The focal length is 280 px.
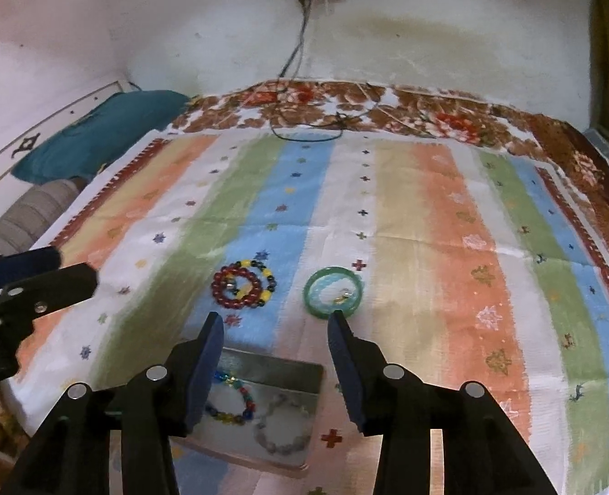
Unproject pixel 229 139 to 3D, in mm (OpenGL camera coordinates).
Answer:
(-208, 308, -731)

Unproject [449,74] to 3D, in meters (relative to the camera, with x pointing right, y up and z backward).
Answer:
(0.529, 0.610, -0.756)

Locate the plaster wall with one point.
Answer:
(53, 37)

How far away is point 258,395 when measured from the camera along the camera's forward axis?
251mm

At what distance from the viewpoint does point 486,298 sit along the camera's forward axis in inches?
12.64

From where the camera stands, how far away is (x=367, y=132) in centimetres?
71.8

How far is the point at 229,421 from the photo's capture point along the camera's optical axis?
229mm

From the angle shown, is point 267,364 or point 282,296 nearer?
point 267,364

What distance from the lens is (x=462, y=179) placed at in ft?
1.751

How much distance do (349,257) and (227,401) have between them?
245 mm

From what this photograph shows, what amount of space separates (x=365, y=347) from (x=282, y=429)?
7.48 inches

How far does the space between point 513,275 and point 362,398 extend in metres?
0.406

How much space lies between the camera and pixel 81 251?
42.6 cm

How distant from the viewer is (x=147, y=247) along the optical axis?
42.3 centimetres

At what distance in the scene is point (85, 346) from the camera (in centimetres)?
27.8

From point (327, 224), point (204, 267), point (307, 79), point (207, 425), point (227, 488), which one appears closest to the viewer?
point (227, 488)

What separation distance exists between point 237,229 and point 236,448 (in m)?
0.331

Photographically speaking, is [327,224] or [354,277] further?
[327,224]
